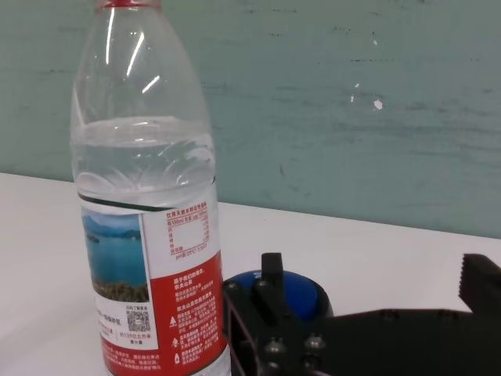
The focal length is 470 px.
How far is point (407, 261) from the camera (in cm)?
41.7
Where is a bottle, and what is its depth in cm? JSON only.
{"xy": [145, 197], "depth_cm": 19.6}
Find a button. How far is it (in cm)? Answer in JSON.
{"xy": [297, 289], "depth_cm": 30.2}
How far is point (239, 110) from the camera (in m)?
0.539
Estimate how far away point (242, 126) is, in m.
0.543
